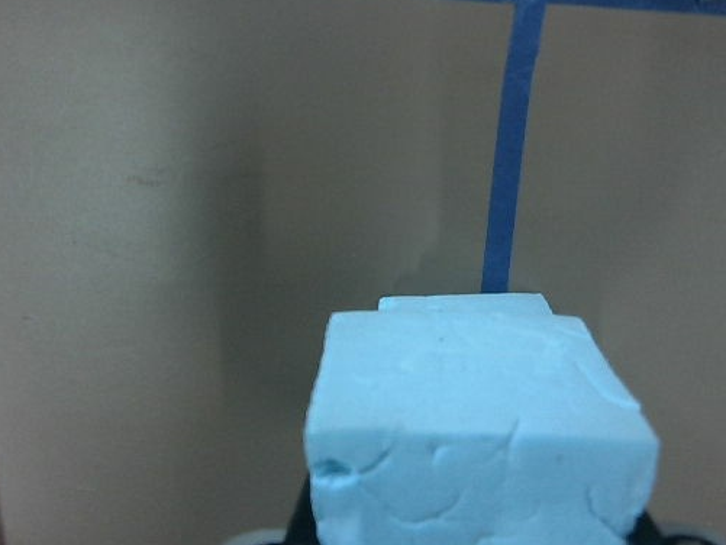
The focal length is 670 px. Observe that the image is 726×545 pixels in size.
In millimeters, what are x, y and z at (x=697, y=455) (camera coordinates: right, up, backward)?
(136, -75, -268)

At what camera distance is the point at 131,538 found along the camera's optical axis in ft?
0.94

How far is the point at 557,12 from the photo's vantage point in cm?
21.9

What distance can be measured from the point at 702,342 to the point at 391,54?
0.526 ft

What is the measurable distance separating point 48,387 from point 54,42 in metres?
0.13

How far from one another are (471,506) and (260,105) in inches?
6.12

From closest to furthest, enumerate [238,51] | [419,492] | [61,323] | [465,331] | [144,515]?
[419,492], [465,331], [238,51], [61,323], [144,515]

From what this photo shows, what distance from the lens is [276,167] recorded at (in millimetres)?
237

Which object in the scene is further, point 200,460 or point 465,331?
point 200,460

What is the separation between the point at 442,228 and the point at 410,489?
12.8cm

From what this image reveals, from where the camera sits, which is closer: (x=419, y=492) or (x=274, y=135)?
(x=419, y=492)

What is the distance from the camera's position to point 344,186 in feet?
0.78

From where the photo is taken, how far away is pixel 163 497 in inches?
10.97

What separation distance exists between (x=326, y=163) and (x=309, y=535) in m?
0.14

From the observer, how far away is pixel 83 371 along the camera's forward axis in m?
0.26

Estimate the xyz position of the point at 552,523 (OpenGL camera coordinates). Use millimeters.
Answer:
(35, -47, -125)

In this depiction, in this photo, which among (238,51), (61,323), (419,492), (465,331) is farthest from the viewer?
(61,323)

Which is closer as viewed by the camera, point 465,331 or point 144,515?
point 465,331

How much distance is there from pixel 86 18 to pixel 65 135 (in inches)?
1.57

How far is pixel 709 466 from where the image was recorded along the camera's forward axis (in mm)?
269

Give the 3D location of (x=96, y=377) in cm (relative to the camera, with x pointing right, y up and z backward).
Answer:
(-10.1, -4.0, -26.3)

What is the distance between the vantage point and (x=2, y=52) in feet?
0.75

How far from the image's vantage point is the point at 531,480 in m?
0.12
